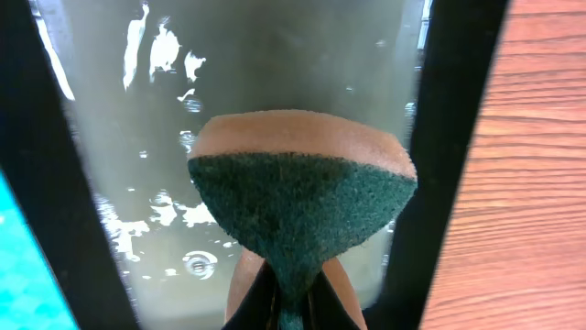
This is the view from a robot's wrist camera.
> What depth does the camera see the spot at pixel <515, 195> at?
21.0 cm.
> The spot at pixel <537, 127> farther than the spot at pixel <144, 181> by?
3.2 cm.
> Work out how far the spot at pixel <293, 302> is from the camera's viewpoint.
7.7 cm.
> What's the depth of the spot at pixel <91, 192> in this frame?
14.9 cm.
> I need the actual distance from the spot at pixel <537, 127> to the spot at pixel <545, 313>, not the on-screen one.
21.7 cm.
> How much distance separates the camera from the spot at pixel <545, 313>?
28.7 cm.
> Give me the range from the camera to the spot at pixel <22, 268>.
16.6 cm.
